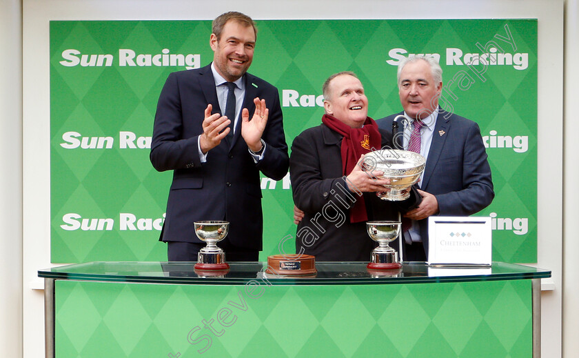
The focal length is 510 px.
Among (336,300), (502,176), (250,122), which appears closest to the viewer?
(336,300)

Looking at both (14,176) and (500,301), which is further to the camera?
(14,176)

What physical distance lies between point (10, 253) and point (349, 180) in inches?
105

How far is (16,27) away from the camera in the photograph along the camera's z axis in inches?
143

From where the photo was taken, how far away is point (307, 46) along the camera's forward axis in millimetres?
3648

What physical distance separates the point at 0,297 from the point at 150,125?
1.59 m

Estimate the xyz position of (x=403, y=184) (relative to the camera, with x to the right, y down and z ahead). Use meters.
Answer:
(0.49, 0.02, 2.22)

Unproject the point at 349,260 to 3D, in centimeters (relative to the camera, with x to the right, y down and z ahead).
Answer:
(30, 41, 258)

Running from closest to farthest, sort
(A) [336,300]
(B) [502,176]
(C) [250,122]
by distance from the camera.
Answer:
(A) [336,300] → (C) [250,122] → (B) [502,176]

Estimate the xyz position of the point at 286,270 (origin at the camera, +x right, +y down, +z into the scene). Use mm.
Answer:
(-12, 352, 1972)

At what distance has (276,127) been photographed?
10.3 feet

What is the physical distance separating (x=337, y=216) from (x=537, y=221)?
1791 millimetres

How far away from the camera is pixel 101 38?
368cm

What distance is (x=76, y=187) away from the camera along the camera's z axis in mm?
3648

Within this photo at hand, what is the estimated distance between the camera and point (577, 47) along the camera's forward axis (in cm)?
353

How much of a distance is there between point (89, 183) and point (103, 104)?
57cm

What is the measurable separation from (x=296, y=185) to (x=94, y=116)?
1.84 metres

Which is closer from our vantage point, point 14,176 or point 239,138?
point 239,138

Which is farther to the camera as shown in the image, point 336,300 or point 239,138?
point 239,138

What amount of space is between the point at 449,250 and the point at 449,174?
965 mm

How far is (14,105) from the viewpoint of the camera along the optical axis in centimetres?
363

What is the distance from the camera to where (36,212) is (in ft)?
12.1

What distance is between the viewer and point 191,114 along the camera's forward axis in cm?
300
